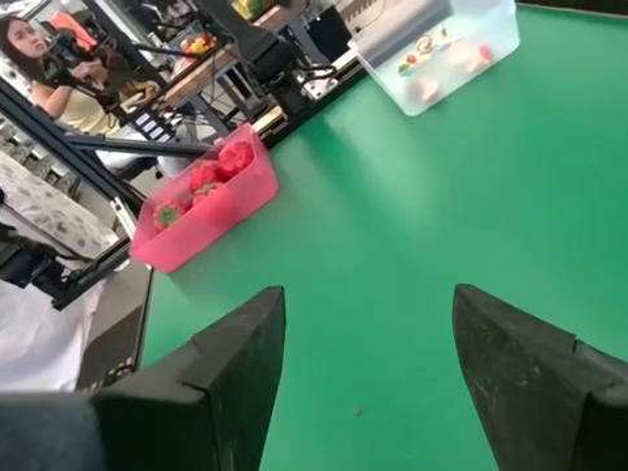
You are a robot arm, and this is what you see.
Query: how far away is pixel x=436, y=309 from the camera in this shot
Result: 35.9 centimeters
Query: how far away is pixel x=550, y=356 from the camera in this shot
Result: 6.8 centimeters
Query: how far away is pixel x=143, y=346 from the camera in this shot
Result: 60.9 centimeters
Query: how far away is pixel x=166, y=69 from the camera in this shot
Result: 241.2 centimeters
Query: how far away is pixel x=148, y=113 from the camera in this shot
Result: 232.9 centimeters
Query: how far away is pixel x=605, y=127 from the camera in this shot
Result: 37.7 centimeters
